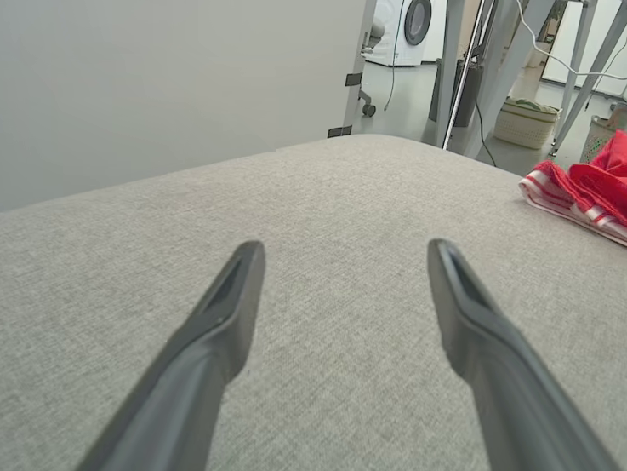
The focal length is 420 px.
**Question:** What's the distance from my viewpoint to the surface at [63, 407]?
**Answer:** 13.2 centimeters

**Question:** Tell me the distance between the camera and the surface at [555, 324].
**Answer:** 22.0 centimeters

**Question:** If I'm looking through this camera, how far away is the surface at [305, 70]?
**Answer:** 64.7 centimeters

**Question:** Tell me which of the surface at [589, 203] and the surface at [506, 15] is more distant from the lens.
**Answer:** The surface at [506, 15]

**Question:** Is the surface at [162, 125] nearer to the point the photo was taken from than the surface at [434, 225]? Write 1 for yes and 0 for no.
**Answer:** 0

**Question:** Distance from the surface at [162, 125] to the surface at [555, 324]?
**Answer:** 47.7 centimeters

